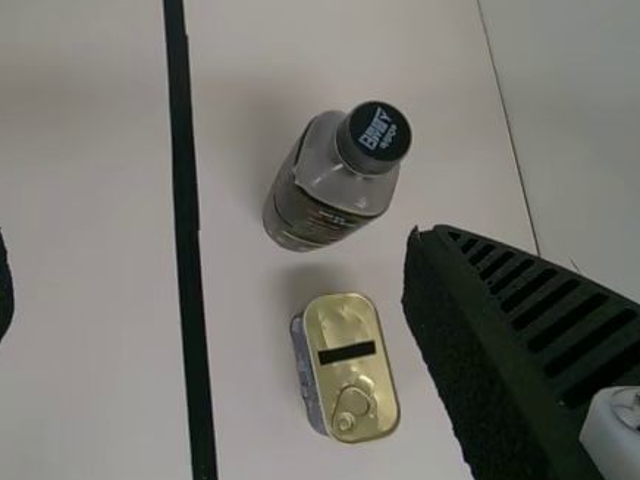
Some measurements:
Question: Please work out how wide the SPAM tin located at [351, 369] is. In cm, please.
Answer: 6.5 cm

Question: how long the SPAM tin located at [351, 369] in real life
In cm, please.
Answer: 10.0 cm

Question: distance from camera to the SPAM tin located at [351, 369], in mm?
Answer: 400 mm

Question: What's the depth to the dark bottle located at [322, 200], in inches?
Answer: 14.0 in

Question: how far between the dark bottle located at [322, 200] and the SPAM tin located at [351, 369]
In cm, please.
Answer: 12.8 cm

